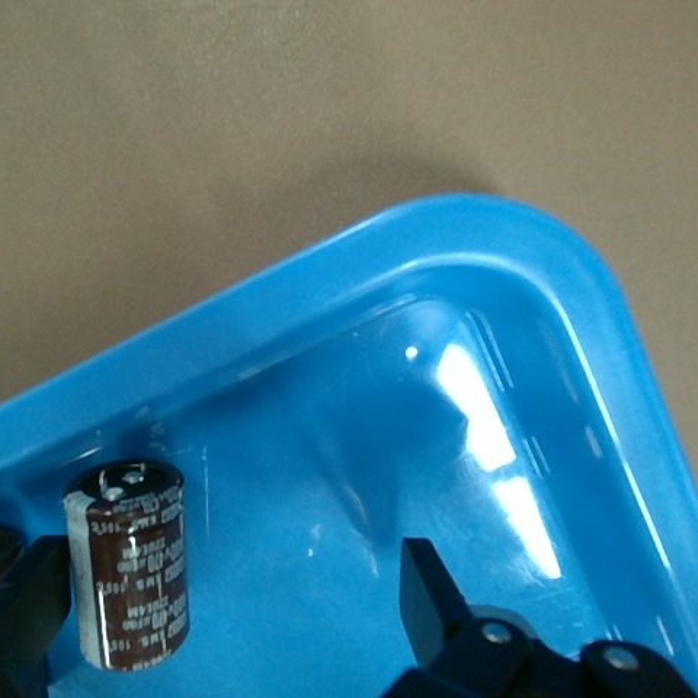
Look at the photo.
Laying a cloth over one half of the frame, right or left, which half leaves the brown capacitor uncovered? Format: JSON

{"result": "right"}

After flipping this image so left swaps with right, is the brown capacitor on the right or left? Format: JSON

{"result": "right"}

